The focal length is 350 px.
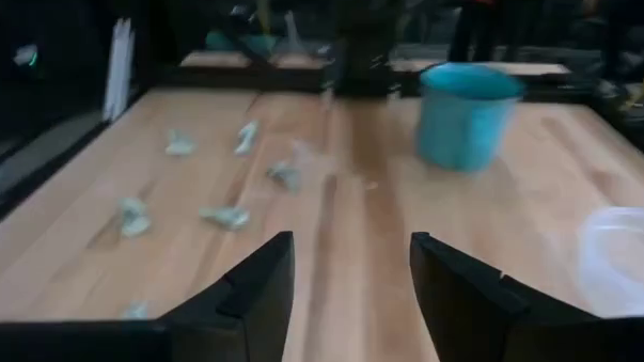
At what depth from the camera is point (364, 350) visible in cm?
24.3

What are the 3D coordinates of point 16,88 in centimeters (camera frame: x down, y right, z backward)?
(-14.8, -48.7, -55.1)

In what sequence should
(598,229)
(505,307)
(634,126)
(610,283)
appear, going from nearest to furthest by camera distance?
1. (505,307)
2. (610,283)
3. (598,229)
4. (634,126)

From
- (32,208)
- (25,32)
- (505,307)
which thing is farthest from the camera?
(25,32)

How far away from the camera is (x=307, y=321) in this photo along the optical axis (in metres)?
0.261

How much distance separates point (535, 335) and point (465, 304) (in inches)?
0.80

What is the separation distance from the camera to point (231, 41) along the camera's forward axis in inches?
23.51

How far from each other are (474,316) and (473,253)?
271mm

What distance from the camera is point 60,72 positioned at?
60.2 centimetres

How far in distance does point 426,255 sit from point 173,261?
27.5cm

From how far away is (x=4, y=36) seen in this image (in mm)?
526

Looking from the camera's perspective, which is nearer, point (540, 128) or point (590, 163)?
point (590, 163)

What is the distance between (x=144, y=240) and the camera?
12.79 inches

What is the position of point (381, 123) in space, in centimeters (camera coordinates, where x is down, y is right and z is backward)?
(-8.5, 8.8, -51.2)

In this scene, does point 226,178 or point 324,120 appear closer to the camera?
point 226,178

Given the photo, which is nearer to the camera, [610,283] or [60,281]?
[610,283]

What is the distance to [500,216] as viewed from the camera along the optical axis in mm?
352

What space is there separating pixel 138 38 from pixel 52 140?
0.707 ft

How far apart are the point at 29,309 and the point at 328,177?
0.292m

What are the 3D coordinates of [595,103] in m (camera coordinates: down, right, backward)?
(-0.123, 0.433, -0.542)

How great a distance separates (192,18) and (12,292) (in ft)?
1.619

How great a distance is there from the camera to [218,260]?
30.8 centimetres

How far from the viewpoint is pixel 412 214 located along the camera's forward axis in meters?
0.356
